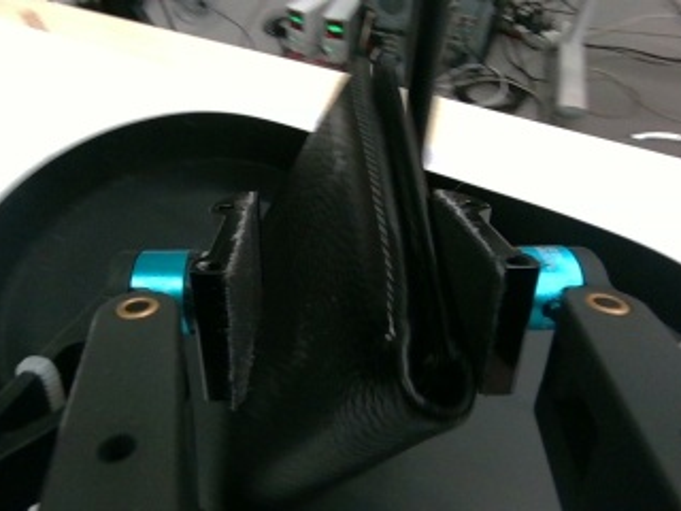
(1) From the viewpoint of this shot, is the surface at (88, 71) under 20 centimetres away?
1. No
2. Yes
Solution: 1
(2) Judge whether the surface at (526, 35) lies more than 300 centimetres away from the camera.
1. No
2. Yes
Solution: 1
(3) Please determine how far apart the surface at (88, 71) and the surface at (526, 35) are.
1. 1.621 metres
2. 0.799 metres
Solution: 1
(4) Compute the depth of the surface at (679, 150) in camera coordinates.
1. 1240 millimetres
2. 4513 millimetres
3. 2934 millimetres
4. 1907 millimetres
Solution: 1
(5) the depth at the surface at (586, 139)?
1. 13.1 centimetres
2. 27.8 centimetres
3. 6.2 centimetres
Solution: 2
